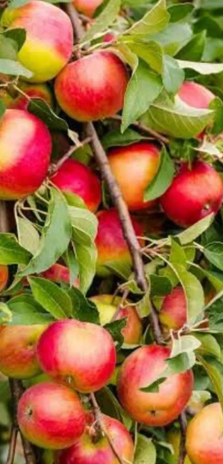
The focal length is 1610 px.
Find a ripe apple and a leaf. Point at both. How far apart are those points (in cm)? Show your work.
Ripe apple: pixel (145, 376), depth ≈ 148.3 cm
Leaf: pixel (52, 236), depth ≈ 144.5 cm
Gap across the image ≈ 15.4 cm
Depth gap = 148.3 − 144.5 = 3.8 cm
Total distance = √(gap across the image² + depth gap²) = √(15.4² + 3.8²) = 15.9 cm
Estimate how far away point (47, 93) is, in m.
1.593
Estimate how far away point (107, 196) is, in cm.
162.9
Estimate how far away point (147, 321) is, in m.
1.577
